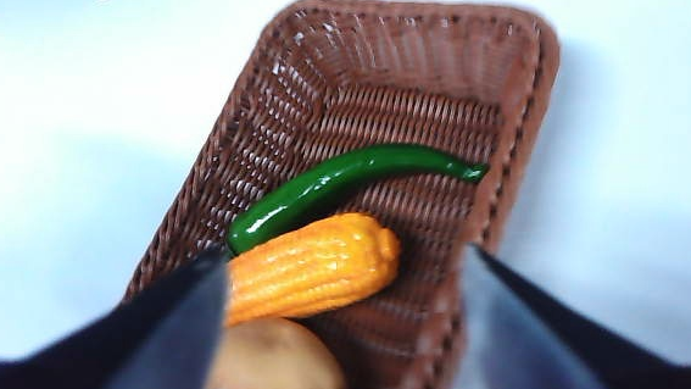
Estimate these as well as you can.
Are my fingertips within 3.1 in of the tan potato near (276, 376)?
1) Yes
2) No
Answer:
1
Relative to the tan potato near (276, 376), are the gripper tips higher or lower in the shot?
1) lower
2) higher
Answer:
2
